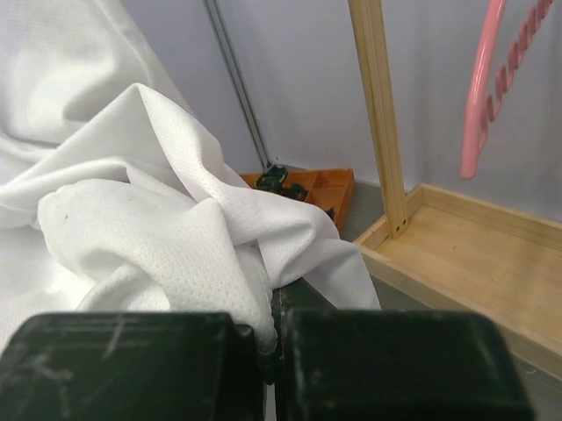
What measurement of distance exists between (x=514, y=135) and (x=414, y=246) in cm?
26.5

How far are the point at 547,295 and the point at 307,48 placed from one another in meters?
0.665

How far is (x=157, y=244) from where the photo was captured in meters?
0.094

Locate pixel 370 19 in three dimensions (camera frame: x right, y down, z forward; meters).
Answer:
(0.125, -0.260, 0.455)

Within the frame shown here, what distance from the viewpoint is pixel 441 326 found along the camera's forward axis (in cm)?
3.3

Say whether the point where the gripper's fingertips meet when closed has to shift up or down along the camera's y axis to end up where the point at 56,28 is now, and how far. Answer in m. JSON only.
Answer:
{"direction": "up", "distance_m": 0.118}

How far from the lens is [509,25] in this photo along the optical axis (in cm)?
52.3

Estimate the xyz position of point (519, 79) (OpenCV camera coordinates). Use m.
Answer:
(0.397, -0.221, 0.557)

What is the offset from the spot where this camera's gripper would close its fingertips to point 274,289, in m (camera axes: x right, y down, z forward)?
(0.002, 0.003, -0.053)

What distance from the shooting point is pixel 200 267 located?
0.088 meters

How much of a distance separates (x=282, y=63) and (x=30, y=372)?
0.918 meters

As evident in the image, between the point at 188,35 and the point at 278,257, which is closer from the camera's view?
the point at 278,257

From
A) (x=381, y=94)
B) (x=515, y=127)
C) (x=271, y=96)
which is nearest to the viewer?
(x=381, y=94)

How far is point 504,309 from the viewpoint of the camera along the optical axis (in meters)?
0.531

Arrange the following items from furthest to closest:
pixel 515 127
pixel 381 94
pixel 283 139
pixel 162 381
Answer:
pixel 283 139, pixel 515 127, pixel 381 94, pixel 162 381

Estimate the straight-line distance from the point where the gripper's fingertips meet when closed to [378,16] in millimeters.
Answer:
446

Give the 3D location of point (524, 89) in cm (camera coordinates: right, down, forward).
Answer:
(40.8, -20.5, 56.1)

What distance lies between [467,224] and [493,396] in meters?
0.743

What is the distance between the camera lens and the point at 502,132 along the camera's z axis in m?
0.622

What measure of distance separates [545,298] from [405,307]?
0.206 m

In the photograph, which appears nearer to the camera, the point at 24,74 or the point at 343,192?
the point at 24,74

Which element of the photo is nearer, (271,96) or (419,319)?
(419,319)

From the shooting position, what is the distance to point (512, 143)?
624 mm

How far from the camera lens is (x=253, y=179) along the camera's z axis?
992mm

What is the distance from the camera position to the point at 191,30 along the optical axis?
33.96 inches

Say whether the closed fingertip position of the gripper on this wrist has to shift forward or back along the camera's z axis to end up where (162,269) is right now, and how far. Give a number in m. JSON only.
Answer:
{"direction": "back", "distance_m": 0.062}

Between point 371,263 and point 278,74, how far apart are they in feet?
1.794
